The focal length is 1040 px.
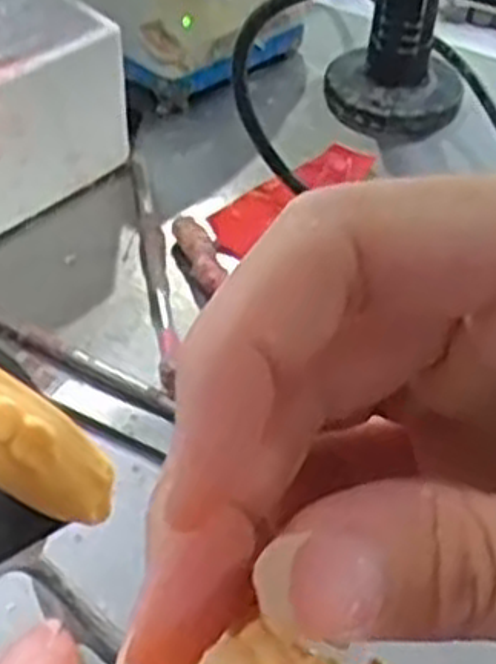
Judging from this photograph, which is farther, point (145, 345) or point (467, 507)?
point (145, 345)

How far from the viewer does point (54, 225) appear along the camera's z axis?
382 millimetres

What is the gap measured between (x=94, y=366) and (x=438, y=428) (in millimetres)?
172

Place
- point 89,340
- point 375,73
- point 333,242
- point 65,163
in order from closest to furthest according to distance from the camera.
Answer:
point 333,242
point 89,340
point 65,163
point 375,73

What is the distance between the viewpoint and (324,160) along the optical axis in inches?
16.60

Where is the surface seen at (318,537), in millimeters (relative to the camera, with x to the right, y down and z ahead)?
(9, 26, 132)

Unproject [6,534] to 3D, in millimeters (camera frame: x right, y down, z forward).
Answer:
(-51, 43, 225)

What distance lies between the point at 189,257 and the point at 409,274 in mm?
233

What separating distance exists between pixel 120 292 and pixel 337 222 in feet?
0.759

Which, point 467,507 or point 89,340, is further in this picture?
point 89,340

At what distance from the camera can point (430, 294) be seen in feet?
0.439

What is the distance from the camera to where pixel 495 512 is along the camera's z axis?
5.39 inches

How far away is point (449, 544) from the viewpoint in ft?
0.441

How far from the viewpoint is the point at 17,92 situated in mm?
347

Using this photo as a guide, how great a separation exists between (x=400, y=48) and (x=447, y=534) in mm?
313

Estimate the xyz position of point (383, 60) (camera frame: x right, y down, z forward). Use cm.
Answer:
(5.6, -11.2, 42.6)

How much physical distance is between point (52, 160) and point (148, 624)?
269mm

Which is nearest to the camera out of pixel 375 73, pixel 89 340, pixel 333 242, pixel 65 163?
pixel 333 242

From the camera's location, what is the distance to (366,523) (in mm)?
135

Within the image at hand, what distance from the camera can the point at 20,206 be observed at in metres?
0.372

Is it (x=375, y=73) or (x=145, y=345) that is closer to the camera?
(x=145, y=345)

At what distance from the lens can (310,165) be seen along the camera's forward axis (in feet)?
1.384
